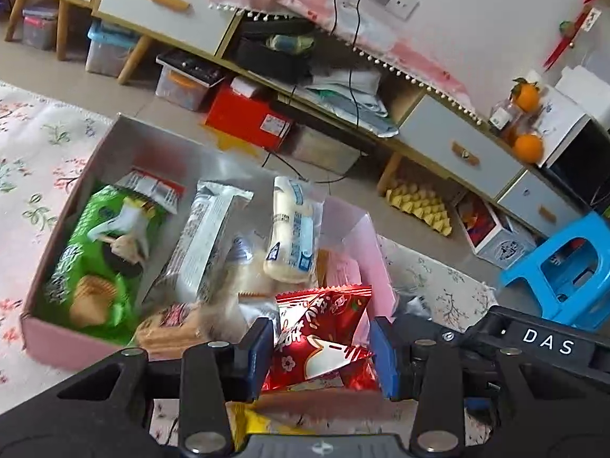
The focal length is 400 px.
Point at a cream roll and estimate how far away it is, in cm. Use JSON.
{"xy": [290, 235], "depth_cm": 29.6}
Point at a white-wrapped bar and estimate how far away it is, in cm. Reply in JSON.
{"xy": [205, 241], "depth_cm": 25.9}
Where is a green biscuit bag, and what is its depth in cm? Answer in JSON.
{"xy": [100, 262], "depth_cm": 18.6}
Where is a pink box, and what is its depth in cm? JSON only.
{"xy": [76, 341], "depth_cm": 15.5}
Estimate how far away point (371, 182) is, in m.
1.325
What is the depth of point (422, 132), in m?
1.114
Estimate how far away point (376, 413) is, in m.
0.258
